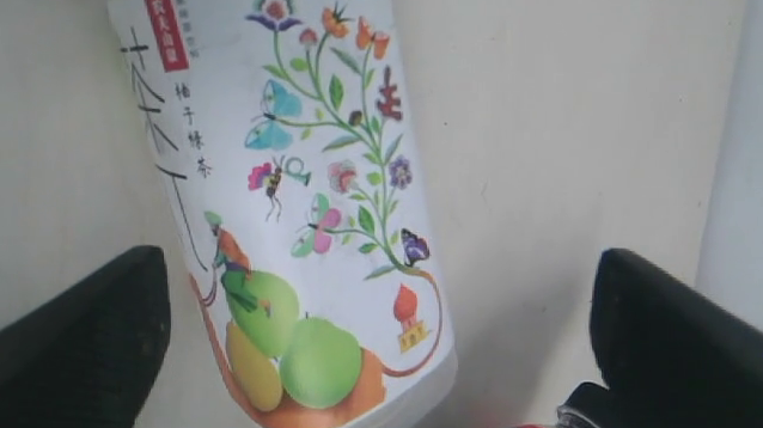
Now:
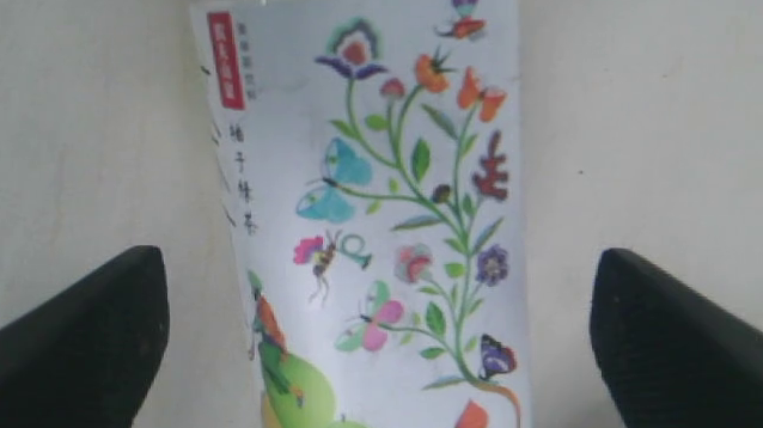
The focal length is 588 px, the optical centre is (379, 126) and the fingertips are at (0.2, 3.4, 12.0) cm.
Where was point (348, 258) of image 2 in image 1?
[293, 178]
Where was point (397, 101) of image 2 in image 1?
[313, 46]
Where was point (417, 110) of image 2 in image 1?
[328, 52]
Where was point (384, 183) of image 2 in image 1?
[312, 113]
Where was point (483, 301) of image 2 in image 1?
[398, 202]
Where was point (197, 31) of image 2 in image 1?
[120, 21]
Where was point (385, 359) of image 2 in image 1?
[332, 258]
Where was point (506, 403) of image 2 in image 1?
[428, 284]
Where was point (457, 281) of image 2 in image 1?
[377, 187]
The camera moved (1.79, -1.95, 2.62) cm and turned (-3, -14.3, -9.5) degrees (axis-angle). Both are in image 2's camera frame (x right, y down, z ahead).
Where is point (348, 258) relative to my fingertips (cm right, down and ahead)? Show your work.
Same point in image 1: (293, 178)
Lens distortion: small
With the camera's turn undone = (293, 178) rotated by (3, 14.3, 9.5) degrees = (435, 144)
Parallax in y = 144 - 258 = -114 px
Pixels from centre = 144 - 126 = 18 px
Depth = (focal length · move down - pixels from centre · move ahead) / parallax = (588 · (-1.95) - 18 · 2.62) / (-114) = (-1146.6 - 47.16) / (-114) = -1193.76 / (-114) = 10.5 cm
Right of the camera = (x - centre x) · depth / focal length = (348 - 379) · 10.5 / 588 = -0.6 cm
Down from the camera = (y - centre y) · depth / focal length = (258 - 126) · 10.5 / 588 = 2.4 cm
Offset = (right, down, depth) - fingertips = (-0.6, 2.4, 10.5) - (0.2, 3.4, 12.0) = (-0.8, -1.0, -1.5) cm
Would the fingertips close on that exact spot? maybe
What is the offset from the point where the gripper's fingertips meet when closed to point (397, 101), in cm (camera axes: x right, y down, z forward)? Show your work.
Same point in image 1: (313, 46)
Lens distortion: small
With the camera's turn undone = (313, 46) rotated by (3, 14.3, 9.5) degrees = (477, 16)
Parallax in y = 16 - 101 = -85 px
Pixels from centre = 16 - 126 = -110 px
Depth = (focal length · move down - pixels from centre · move ahead) / parallax = (588 · (-1.95) - (-110) · 2.62) / (-85) = (-1146.6 - (-288.2)) / (-85) = -858.4 / (-85) = 10.1 cm
Right of the camera = (x - centre x) · depth / focal length = (397 - 379) · 10.1 / 588 = 0.3 cm
Down from the camera = (y - centre y) · depth / focal length = (101 - 126) · 10.1 / 588 = -0.4 cm
Offset = (right, down, depth) - fingertips = (0.3, -0.4, 10.1) - (0.2, 3.4, 12.0) = (0.1, -3.8, -1.9) cm
Would the fingertips close on that exact spot? no
